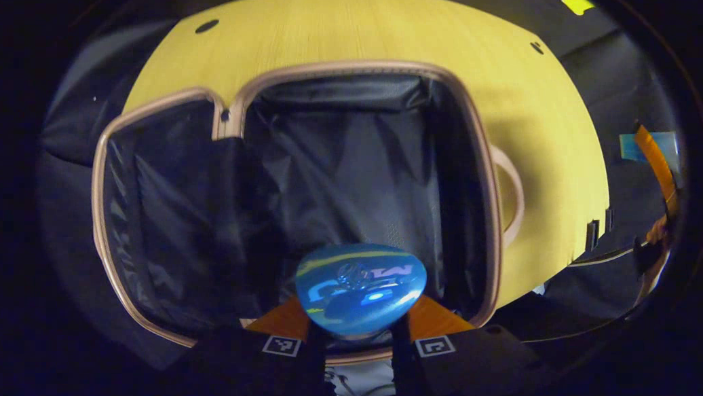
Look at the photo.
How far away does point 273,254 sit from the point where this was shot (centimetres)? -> 18.9 centimetres
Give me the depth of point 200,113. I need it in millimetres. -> 156 millimetres
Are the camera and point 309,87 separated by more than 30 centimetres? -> no
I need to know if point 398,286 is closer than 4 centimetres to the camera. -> no
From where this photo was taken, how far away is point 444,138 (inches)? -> 7.8 inches
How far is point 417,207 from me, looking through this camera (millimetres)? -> 215 millimetres
